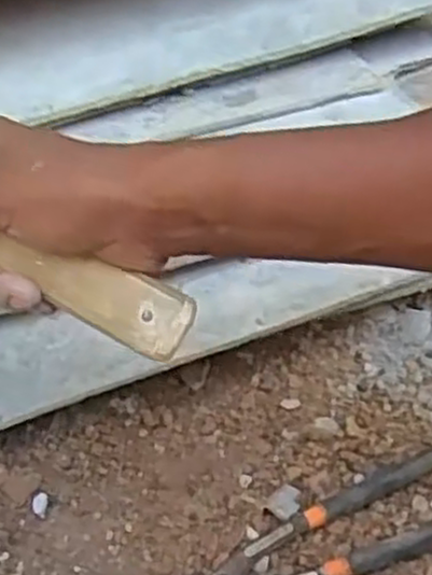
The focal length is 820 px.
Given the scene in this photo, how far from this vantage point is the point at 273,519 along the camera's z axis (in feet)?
1.762

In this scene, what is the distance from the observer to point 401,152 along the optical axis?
1.236 feet

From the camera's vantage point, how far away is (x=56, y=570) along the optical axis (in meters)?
0.515

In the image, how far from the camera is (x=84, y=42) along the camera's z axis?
28.33 inches

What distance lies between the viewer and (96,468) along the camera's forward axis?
557mm

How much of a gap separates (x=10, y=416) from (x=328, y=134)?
0.273m

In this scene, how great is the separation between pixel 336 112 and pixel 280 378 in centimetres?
22.7

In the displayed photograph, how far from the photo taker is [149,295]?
39.5 cm

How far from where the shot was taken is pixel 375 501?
552mm

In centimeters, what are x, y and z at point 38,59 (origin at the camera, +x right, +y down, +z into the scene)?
(-14.8, -18.5, 69.9)

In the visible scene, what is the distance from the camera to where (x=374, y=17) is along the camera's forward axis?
0.729m

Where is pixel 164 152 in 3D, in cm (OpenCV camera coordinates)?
(-2.4, -5.9, 37.6)

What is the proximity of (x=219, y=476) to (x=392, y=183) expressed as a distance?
0.270m

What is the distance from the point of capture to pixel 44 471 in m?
0.547

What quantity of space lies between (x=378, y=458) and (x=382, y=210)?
0.259m

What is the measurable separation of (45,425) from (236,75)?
324 mm

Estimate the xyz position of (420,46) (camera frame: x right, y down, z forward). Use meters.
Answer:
(0.177, -0.206, 0.770)

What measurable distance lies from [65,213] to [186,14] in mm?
443
